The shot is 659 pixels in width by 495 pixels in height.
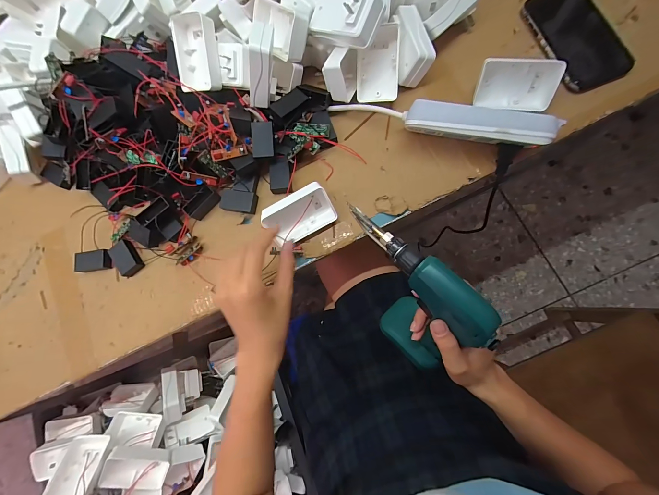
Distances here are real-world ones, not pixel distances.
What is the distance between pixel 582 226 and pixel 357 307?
0.997 meters

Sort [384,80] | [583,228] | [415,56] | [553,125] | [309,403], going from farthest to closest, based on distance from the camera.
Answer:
1. [583,228]
2. [309,403]
3. [384,80]
4. [415,56]
5. [553,125]

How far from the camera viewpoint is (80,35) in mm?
440

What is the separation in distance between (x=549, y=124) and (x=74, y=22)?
66.8 centimetres

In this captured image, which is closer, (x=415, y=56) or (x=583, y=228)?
(x=415, y=56)

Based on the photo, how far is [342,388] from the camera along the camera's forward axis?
0.477 meters

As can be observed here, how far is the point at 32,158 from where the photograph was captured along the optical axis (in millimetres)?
470

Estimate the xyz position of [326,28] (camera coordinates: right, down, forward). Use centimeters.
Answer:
(-0.4, -27.5, 36.8)

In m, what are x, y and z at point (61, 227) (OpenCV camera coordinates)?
(-0.431, -0.033, 0.472)

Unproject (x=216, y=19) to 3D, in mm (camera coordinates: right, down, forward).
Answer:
(-173, -351, 452)

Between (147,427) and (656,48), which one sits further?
(147,427)

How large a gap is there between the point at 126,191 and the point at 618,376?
107.9 centimetres

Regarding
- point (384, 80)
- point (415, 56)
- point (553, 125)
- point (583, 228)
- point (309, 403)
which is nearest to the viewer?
point (553, 125)

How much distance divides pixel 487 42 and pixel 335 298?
46.3cm

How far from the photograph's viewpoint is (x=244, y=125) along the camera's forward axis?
427mm

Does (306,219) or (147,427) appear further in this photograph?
(147,427)

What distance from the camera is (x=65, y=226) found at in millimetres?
470

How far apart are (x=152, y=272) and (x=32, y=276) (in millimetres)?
210

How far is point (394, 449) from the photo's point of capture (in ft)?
1.293

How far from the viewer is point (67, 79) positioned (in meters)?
0.389

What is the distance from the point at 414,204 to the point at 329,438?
38.0cm

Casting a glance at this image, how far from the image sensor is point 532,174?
1070mm

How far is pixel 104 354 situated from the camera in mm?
422
